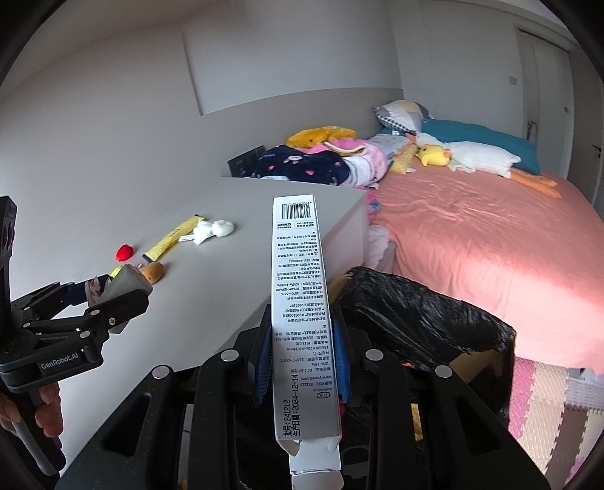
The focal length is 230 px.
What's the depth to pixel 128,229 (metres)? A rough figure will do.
0.49 metres
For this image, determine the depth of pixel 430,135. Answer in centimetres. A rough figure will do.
129 centimetres
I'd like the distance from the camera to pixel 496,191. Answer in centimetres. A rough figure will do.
87 centimetres
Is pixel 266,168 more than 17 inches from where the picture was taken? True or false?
true
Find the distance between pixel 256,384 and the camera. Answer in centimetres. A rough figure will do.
7 centimetres
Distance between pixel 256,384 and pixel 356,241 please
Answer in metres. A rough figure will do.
0.40 metres
